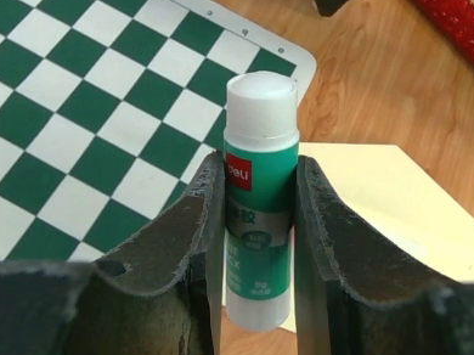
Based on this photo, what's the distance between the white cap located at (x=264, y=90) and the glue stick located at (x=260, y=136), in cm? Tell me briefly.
Around 1.1 cm, point to point.

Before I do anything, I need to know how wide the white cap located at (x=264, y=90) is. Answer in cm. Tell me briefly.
Maybe 1.7 cm.

